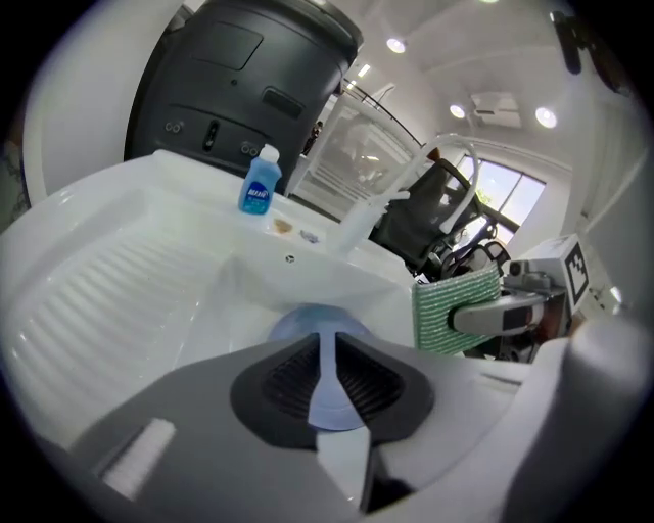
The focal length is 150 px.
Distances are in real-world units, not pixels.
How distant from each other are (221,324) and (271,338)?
90mm

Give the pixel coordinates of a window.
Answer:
(506, 188)

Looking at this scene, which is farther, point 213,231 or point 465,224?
point 465,224

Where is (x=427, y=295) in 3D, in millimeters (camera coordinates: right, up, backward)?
(91, -33, -127)

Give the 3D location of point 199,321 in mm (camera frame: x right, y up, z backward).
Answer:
(-195, -92, -181)

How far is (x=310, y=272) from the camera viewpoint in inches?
11.66

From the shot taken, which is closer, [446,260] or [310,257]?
[310,257]

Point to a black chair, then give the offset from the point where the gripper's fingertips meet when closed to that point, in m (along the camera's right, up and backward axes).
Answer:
(446, 203), offset (0.642, 0.369, -0.600)

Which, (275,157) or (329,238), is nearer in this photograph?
(275,157)

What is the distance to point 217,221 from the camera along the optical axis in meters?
0.202

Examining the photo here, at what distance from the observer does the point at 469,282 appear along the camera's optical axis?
12.2cm

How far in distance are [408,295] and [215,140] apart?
649mm

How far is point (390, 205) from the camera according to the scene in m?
0.806

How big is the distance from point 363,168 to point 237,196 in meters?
0.590

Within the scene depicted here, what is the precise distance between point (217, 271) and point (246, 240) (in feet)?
0.222

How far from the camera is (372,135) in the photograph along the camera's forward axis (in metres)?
0.507

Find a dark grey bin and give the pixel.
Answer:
(245, 82)

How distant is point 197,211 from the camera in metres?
0.185

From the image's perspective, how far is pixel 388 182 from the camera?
653 millimetres

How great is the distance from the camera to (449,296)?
0.403 feet
